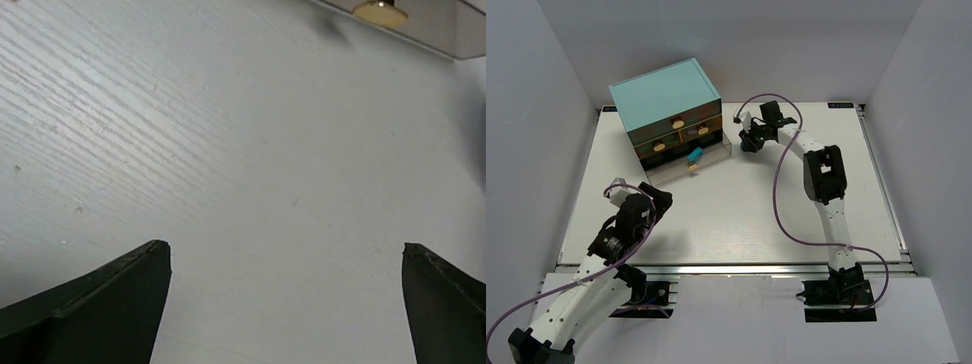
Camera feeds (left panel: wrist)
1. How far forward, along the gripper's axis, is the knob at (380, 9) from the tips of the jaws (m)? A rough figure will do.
roughly 0.20m
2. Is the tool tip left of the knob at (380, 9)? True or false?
true
